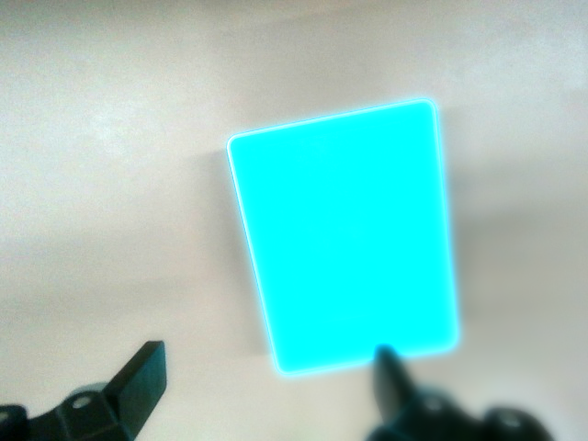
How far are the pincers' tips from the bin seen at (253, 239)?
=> 231mm.
